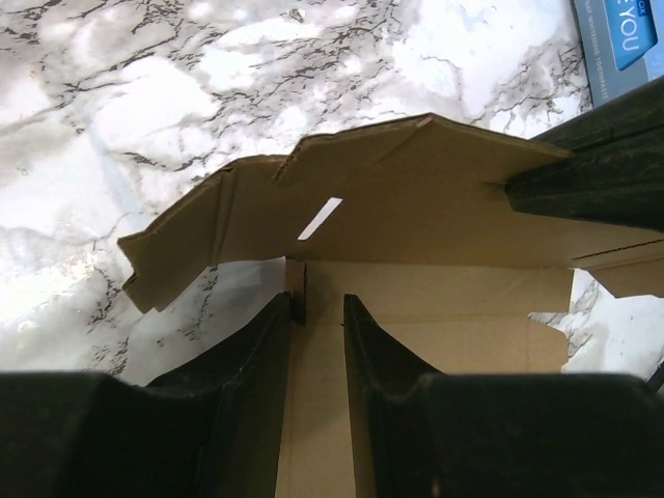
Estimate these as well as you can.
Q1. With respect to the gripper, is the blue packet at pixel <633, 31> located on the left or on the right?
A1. Pretty sure it's right.

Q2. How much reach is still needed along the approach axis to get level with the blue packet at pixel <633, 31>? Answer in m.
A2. 0.175 meters more.

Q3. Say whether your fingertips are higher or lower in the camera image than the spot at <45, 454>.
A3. The fingertips are higher in the camera image.

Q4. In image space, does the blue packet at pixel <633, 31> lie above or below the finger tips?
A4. In the frame, the blue packet at pixel <633, 31> is above the finger tips.

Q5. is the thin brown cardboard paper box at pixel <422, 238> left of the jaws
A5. No

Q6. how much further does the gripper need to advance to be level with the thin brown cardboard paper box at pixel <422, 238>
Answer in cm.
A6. 1.3 centimeters in the pointing direction.

